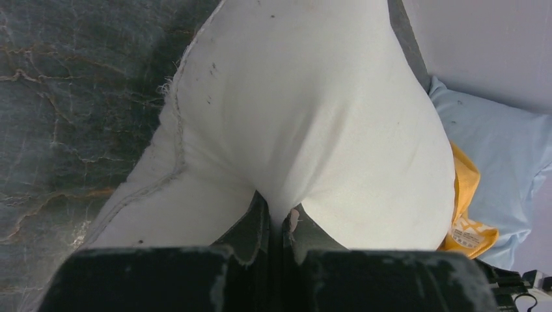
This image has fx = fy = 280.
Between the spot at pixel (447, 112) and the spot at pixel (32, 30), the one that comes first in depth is the spot at pixel (32, 30).
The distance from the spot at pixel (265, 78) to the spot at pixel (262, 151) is 35 millimeters.
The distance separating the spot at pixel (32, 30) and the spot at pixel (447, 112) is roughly 847 millimeters.
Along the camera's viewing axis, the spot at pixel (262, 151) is 126 millimeters out.
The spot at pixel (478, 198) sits 663 millimeters from the camera.
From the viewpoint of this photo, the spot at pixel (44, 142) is 214 millimeters away.
